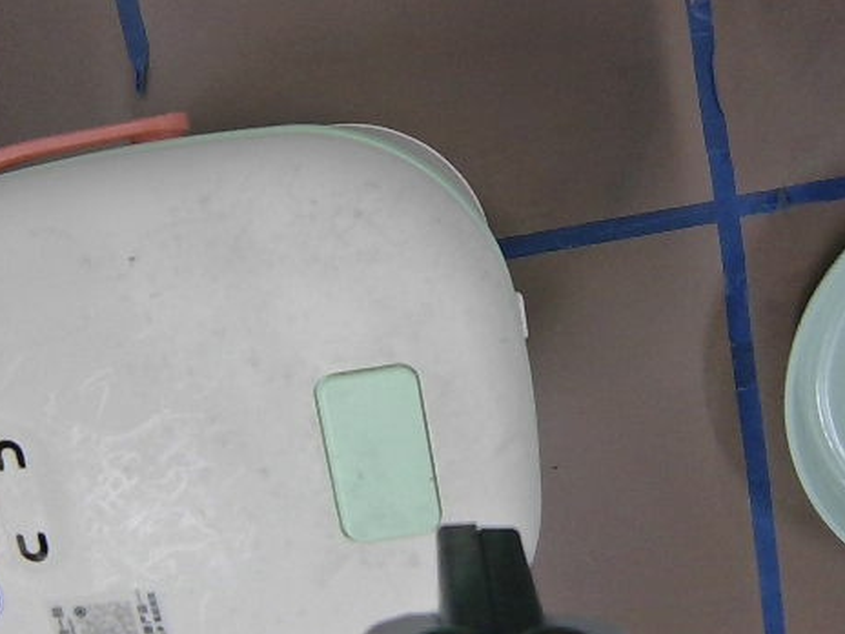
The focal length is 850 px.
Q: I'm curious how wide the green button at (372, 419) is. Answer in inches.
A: Looks like 1.0 inches.
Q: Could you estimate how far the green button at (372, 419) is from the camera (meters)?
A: The camera is 0.209 meters from the green button at (372, 419).
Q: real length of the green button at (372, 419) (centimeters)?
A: Best guess, 4.4 centimeters.
